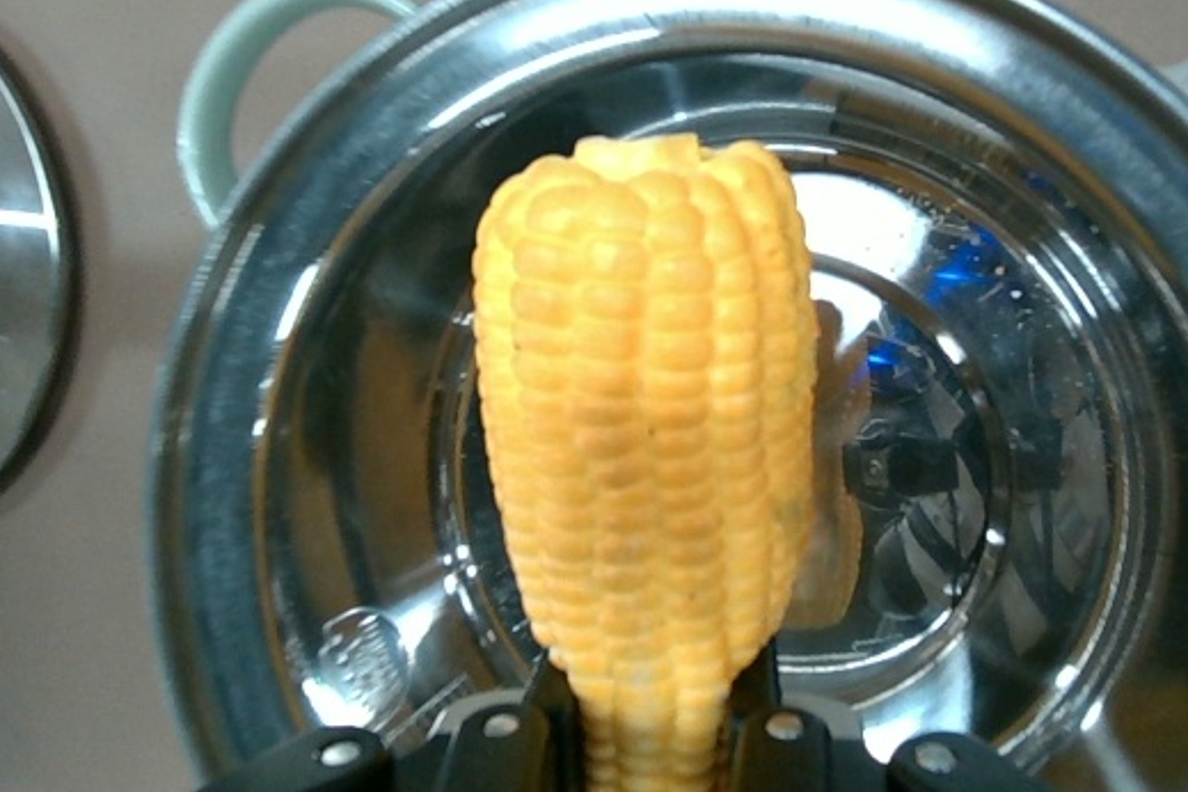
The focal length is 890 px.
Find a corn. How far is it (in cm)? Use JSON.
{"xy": [644, 314], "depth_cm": 11.0}
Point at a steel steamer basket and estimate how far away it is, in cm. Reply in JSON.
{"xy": [1102, 429], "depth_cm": 21.9}
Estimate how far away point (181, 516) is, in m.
0.192
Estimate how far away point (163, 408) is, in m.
0.190
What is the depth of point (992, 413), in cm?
24.1
